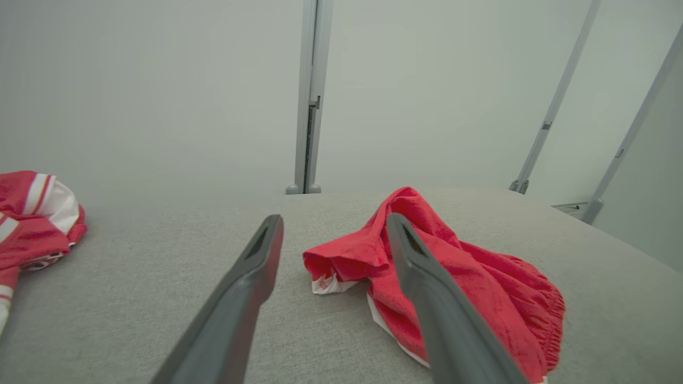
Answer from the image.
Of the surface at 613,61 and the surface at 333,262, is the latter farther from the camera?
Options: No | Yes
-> No
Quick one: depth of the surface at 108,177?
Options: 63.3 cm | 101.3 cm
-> 63.3 cm
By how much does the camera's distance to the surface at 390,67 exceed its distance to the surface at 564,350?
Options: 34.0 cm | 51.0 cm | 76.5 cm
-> 51.0 cm
